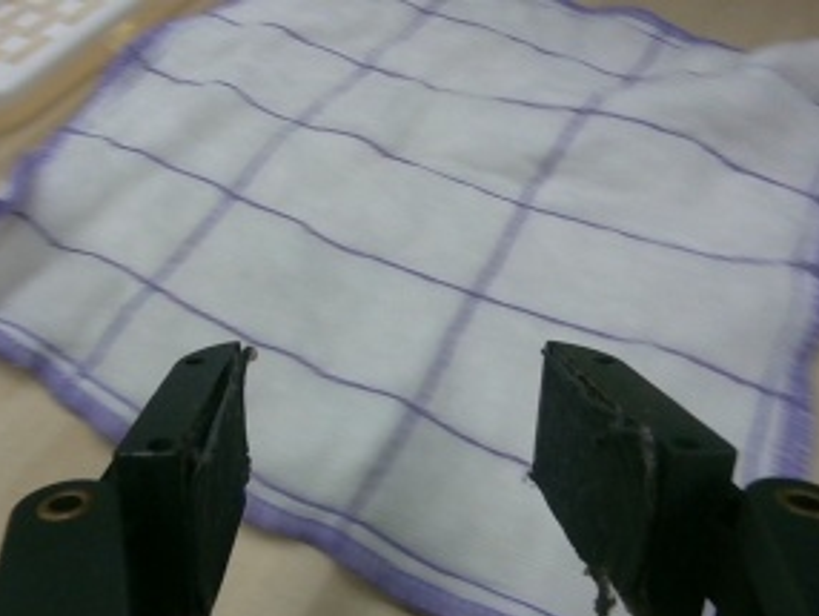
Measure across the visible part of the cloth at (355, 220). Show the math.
Real size ≈ 26.4 cm
Opposite edges: (60, 131), (812, 358)
Size in pixels = √((812 − 60)² + (358 − 131)²) = 786 px
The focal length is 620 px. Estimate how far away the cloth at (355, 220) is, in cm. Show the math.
Depth = focal length × real size ÷ size in pixels = 620 × 26.4 ÷ 786 = 20.8 cm
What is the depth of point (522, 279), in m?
0.190
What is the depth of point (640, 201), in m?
0.205
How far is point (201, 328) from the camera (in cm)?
18.6
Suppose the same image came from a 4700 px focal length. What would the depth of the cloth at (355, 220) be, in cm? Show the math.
Depth = focal length × real size ÷ size in pixels = 4700 × 26.4 ÷ 786 = 157.9 cm
